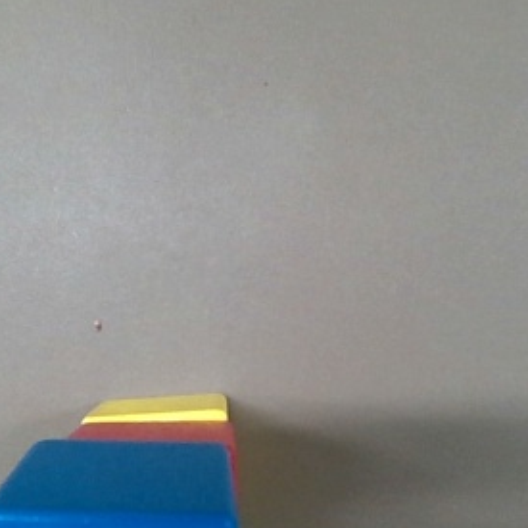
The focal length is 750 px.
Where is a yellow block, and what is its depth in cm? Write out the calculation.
Position in the image: (210, 406)
Edge pixels: (92, 409), (227, 407)
Size in pixels = sqrt((227 - 92)**2 + (409 - 407)**2) = 135 px
Physical size ~ 5.0 cm
Depth = focal length * physical size / size in pixels = 750 * 5.0 / 135 = 27.8 cm
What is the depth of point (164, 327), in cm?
29.3
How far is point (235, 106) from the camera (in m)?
0.290
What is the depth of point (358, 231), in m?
0.287
